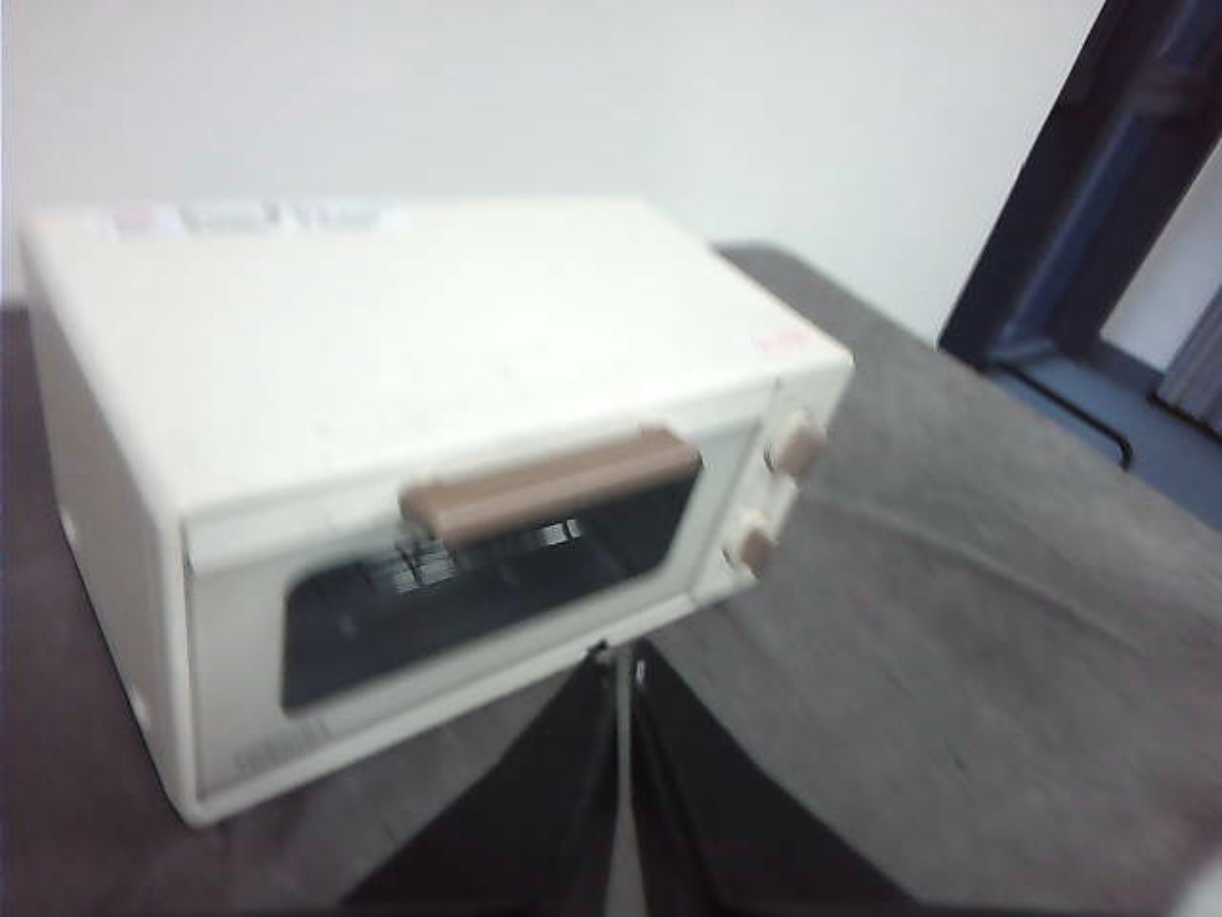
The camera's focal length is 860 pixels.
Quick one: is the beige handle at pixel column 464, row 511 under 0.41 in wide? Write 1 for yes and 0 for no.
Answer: 0
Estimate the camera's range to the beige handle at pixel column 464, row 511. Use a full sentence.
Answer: The depth of the beige handle at pixel column 464, row 511 is 32.3 cm.
